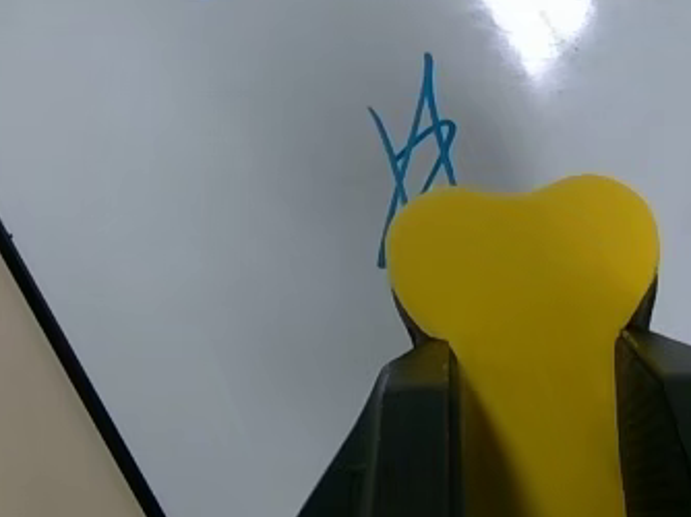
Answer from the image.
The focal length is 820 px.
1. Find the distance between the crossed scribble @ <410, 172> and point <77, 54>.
0.094 m
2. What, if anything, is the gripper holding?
A yellow object with a two-lobed end
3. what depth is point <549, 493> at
0.087 m
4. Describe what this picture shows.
A dark gripper holds a yellow object with a two-lobed end over a glossy whitish surface that has blue marker lines drawn on it.
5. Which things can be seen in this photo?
A yellow object with a rounded two-lobed end, dark gripper jaws, blue marker lines, a shiny pale surface with a black edge, and a beige area beyond it.
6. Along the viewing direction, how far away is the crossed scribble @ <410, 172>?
0.195 m
